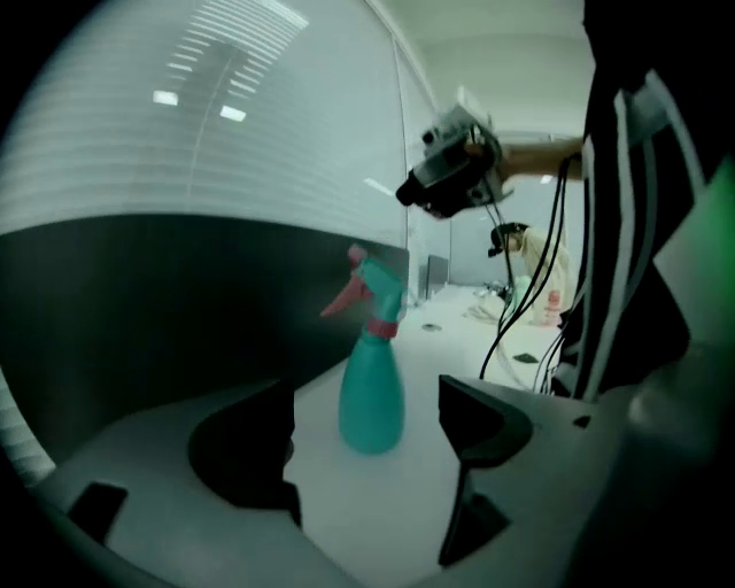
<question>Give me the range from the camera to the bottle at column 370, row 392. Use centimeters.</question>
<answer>Close to 14.1 cm.</answer>
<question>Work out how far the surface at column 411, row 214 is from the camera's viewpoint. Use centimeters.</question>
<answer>Somewhere near 67.8 cm.</answer>
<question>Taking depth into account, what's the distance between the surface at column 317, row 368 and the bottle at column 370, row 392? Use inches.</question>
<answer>I get 6.3 in.</answer>
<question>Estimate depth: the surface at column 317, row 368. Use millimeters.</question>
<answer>About 272 mm.</answer>
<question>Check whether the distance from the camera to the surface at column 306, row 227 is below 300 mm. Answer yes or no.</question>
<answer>yes</answer>
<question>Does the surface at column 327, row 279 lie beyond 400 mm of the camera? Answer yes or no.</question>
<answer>no</answer>
